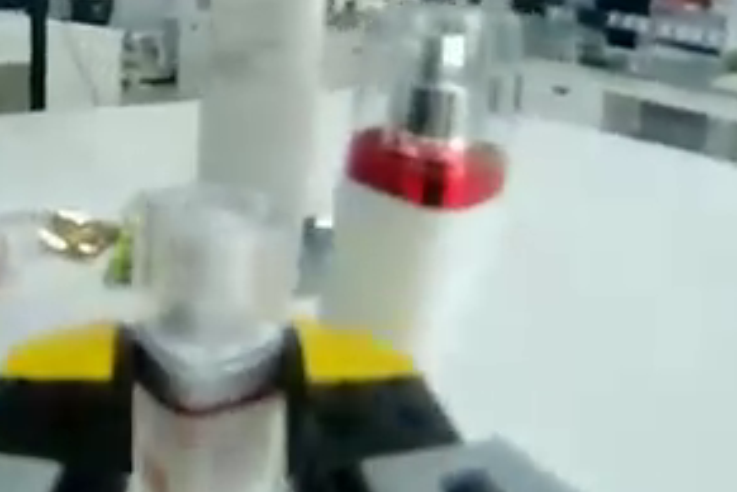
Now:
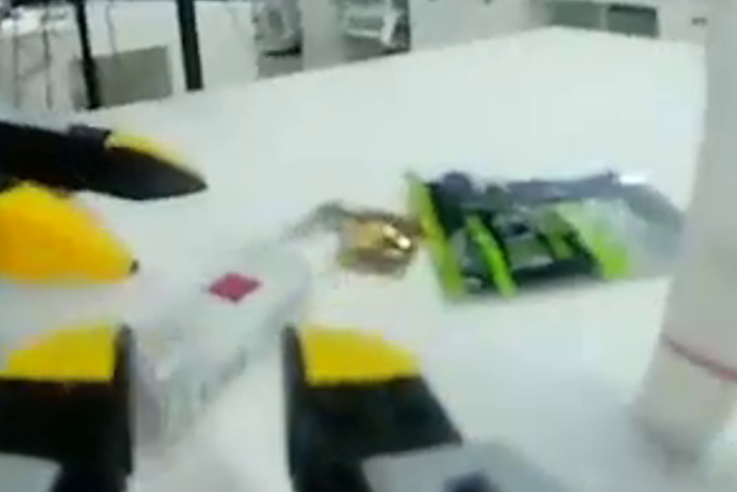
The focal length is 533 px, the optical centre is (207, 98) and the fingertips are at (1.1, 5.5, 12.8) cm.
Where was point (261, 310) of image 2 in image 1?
out of view
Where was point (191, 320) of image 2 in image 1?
out of view
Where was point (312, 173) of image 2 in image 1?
[67, 186]
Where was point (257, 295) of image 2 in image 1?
out of view
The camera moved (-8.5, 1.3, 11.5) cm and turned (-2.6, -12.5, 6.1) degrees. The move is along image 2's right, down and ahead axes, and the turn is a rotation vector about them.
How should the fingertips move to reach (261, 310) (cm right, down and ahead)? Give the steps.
In image 1: out of view, so can't triangulate
Depth by eye ≈ 17.0 cm
Right of the camera ≈ 1.8 cm
Down from the camera ≈ 7.2 cm
From the fingertips = (right, down, depth) - fingertips = (1.8, 7.2, 17.0) - (1.1, 5.5, 12.8) = (0.7, 1.7, 4.2) cm
Would closing now pinch that exact spot? no
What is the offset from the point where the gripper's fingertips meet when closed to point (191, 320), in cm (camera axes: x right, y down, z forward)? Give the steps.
In image 1: out of view, so can't triangulate
Depth by eye ≈ 16.8 cm
Right of the camera ≈ -0.6 cm
Down from the camera ≈ 7.5 cm
From the fingertips = (right, down, depth) - fingertips = (-0.6, 7.5, 16.8) - (1.1, 5.5, 12.8) = (-1.7, 2.0, 4.0) cm
Would closing now pinch that exact spot? no
